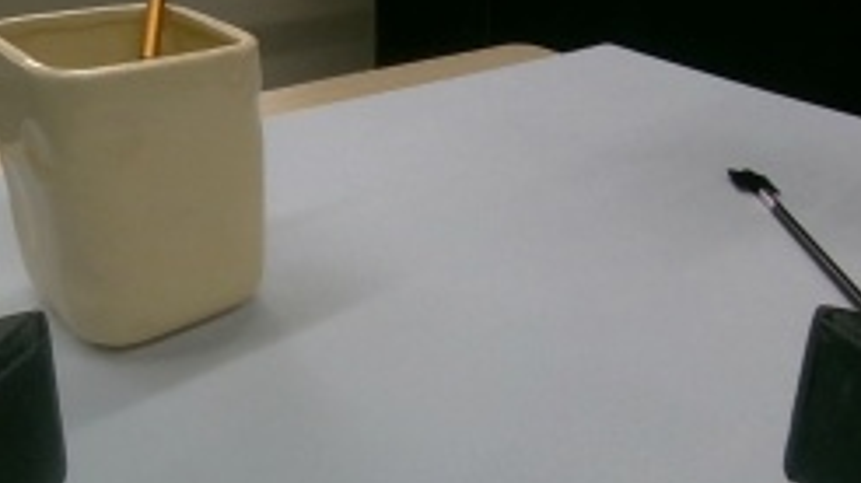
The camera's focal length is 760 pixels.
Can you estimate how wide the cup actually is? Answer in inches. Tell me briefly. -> The cup: about 3.7 in.
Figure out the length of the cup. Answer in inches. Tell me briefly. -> close to 5.3 in
